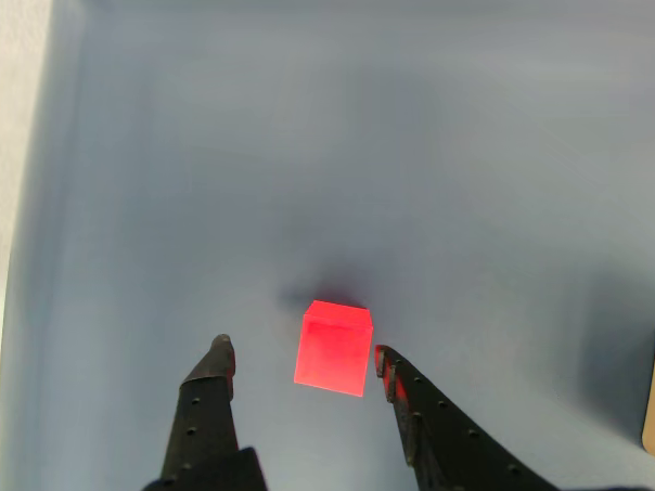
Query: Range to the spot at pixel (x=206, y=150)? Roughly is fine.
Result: 16 centimeters
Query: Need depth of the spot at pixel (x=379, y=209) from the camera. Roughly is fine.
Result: 16 centimeters
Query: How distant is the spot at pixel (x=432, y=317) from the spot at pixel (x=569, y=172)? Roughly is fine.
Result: 11 centimeters
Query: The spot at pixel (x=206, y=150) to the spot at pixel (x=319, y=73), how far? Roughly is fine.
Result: 8 centimeters
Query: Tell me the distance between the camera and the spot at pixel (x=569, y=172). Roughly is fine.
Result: 15 centimeters
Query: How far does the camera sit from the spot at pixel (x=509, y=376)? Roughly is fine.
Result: 15 centimeters
